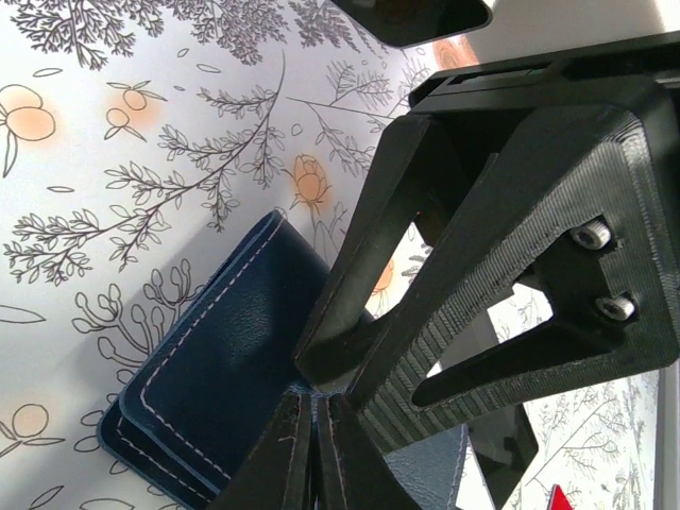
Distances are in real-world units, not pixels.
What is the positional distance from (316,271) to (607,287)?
7.6 cm

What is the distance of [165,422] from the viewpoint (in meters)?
0.098

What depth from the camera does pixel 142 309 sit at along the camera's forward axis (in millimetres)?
115

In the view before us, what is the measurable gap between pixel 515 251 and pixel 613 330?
38 mm

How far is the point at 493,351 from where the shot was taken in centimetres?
11.8

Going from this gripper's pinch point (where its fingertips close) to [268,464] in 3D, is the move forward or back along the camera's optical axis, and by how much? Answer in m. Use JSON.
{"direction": "back", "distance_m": 0.031}

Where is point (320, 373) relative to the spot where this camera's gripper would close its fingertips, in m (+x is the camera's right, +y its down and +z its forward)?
(0.000, -0.002, 0.029)

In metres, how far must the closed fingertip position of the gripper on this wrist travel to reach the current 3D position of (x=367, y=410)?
0.011

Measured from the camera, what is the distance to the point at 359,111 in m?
0.209

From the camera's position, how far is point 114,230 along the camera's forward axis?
0.378 feet

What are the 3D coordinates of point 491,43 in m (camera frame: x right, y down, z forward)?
(0.042, -0.059, 0.130)

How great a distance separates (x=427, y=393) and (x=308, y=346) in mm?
32

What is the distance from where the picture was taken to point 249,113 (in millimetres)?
160

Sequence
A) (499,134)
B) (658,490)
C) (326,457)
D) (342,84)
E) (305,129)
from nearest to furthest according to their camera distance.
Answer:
(326,457) < (499,134) < (305,129) < (342,84) < (658,490)

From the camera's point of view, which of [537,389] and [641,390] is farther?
[641,390]

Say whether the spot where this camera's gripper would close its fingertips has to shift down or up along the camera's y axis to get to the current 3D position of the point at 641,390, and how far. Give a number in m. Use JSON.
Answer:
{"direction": "down", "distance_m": 0.071}

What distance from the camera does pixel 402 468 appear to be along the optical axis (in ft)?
0.436

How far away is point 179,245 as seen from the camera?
0.127 m

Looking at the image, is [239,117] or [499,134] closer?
[499,134]

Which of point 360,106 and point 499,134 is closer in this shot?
point 499,134

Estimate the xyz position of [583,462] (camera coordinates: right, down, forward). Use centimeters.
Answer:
(13.7, 11.7, 26.8)

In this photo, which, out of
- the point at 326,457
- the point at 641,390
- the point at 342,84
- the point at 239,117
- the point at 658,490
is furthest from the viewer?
the point at 641,390

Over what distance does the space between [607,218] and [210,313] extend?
0.090 m

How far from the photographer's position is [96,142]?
0.118 metres

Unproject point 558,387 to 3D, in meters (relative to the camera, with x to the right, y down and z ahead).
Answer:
(0.051, 0.031, 0.110)

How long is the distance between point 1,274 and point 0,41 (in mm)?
60

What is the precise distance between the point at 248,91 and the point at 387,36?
0.202 ft
